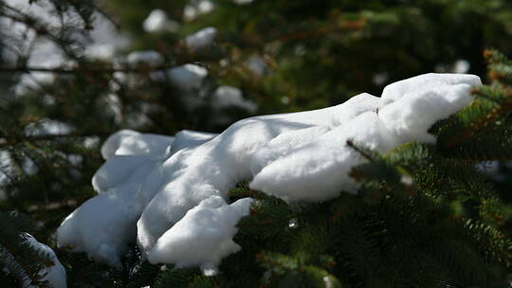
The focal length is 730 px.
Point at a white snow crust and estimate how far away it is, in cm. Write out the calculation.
Pixel: (254, 156)
Edge pixels: (58, 239), (479, 82)
Size in pixels = √((479 − 58)² + (239 − 82)²) = 449 px
Real size ≈ 38.0 cm
Distance from the camera = focal length × real size ÷ size in pixels = 730 × 38.0 ÷ 449 = 61.8 cm
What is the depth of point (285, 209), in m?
0.55
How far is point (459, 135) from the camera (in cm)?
55.5
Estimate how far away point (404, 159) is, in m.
0.53
